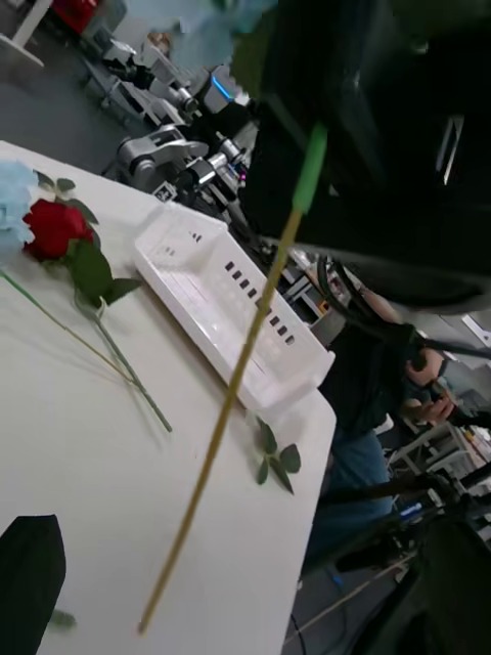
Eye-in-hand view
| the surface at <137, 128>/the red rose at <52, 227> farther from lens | The surface at <137, 128>. |
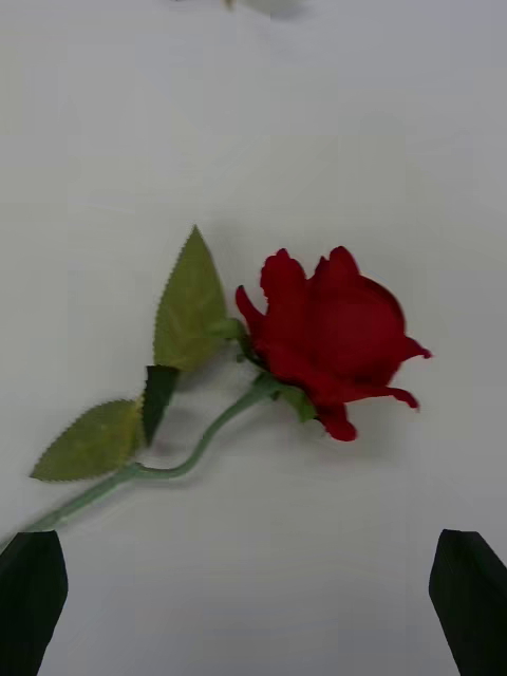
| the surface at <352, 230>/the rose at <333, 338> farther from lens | The surface at <352, 230>. |
